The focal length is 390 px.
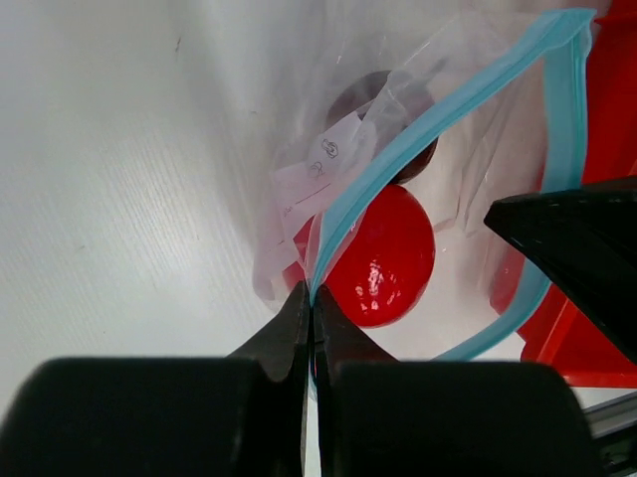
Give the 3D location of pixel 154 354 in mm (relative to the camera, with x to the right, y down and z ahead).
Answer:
(-114, 77, 266)

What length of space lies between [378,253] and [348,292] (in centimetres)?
2.2

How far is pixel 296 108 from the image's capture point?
0.224m

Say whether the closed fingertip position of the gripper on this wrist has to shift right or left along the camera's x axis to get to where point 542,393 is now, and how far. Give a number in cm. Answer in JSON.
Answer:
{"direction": "right", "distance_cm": 2.0}

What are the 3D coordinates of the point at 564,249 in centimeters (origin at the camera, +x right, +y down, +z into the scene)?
(9.5, 0.3, 14.9)

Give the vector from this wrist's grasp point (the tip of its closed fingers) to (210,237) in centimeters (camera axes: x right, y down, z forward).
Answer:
(-6.6, -2.3, 9.3)

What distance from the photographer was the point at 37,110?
19.8 centimetres

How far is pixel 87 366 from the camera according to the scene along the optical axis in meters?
0.033

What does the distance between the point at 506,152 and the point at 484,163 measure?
0.017m

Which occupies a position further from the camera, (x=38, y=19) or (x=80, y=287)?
(x=80, y=287)

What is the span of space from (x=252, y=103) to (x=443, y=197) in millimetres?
140

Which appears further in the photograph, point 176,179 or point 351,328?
point 176,179

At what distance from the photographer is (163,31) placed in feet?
0.643

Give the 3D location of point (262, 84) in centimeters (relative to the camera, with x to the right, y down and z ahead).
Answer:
(-3.2, -8.8, 21.5)

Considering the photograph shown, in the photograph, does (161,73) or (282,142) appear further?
(282,142)

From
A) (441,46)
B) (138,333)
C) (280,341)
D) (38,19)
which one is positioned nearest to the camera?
(280,341)

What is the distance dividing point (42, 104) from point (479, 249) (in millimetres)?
288

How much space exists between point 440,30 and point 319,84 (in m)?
0.077

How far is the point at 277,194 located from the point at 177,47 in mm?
94

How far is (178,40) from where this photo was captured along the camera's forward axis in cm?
19.9

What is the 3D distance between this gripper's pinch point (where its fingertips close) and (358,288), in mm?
29

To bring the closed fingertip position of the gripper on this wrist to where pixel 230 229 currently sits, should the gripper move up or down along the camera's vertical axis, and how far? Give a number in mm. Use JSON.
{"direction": "up", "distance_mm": 28}

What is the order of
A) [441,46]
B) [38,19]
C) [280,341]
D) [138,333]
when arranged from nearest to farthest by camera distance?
[280,341] < [38,19] < [441,46] < [138,333]

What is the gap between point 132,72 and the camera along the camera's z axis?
20.0 cm

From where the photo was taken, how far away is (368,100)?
230 mm

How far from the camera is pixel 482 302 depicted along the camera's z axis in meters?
0.311

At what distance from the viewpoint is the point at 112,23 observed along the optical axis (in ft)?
0.624
